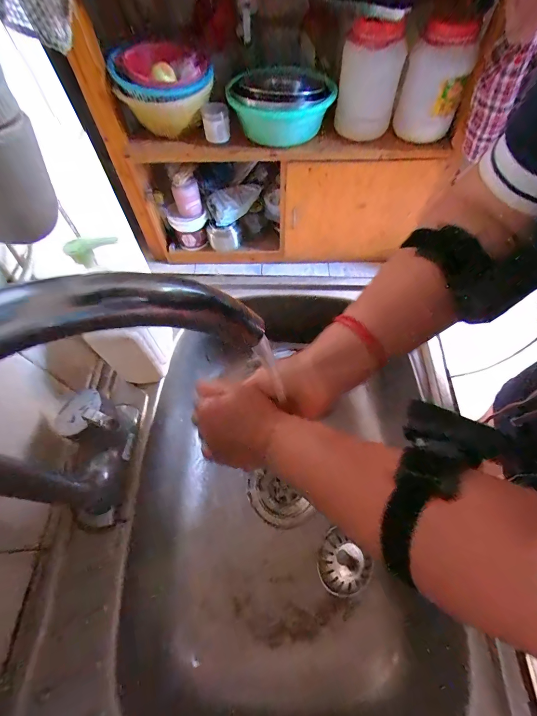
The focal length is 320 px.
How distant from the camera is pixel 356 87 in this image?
93.4 cm

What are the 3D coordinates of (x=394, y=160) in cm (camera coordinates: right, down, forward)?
(41.2, -64.6, 106.0)

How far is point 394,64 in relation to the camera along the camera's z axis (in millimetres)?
893

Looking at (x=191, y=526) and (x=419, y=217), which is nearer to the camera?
(x=191, y=526)

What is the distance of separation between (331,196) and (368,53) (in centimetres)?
36.7

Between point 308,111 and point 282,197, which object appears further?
point 282,197

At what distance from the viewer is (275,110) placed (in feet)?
3.00

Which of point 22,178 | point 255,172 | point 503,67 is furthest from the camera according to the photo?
point 255,172

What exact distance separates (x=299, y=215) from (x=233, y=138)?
329mm

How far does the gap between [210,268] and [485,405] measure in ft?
3.67

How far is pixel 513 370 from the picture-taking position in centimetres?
57.5

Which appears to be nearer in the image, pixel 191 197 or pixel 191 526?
pixel 191 526

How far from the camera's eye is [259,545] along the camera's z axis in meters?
0.45

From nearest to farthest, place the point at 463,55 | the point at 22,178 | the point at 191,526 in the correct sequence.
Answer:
1. the point at 22,178
2. the point at 191,526
3. the point at 463,55

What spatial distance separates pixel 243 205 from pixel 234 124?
0.881 ft

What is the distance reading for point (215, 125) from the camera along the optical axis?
965 mm

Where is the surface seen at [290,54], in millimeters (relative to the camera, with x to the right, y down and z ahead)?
(70, -952, 1017)

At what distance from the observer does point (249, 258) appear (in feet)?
4.64

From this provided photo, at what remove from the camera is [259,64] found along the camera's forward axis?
0.93m

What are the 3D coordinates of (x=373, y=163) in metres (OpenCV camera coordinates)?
(0.347, -0.642, 1.069)

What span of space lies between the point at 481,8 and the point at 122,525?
52.63 inches

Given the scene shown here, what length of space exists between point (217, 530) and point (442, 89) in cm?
124.8

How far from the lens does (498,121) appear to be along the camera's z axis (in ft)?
2.70
